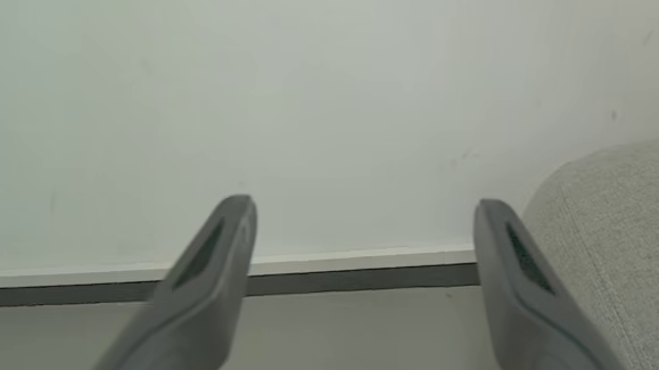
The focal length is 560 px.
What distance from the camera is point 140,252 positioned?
0.854 m

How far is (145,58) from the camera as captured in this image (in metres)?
0.693

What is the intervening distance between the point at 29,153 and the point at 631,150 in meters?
0.746

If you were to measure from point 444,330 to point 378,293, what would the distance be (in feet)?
0.408

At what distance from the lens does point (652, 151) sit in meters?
0.408

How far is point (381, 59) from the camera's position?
2.156 feet

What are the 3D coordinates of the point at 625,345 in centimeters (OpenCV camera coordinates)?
(15.9, 8.7, 28.9)

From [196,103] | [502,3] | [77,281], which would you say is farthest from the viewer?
[77,281]

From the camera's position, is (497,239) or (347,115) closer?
(497,239)

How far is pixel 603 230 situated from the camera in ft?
1.173

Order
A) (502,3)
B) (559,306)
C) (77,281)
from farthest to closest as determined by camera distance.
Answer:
(77,281)
(502,3)
(559,306)

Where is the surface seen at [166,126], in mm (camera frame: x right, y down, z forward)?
(-213, -76, 738)

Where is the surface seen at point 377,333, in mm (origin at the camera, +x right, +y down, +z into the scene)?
(64, 205, 770)

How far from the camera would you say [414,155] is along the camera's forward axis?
28.18 inches

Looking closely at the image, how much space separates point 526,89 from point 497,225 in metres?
0.605

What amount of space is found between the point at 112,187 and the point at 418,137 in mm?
432

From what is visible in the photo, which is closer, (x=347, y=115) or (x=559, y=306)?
(x=559, y=306)

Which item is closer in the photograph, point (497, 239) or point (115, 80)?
point (497, 239)

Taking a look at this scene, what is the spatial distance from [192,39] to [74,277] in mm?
443

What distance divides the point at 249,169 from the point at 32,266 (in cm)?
40.8

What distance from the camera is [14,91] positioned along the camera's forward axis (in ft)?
2.424

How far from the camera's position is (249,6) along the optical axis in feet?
2.116

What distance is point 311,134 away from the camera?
0.720 m
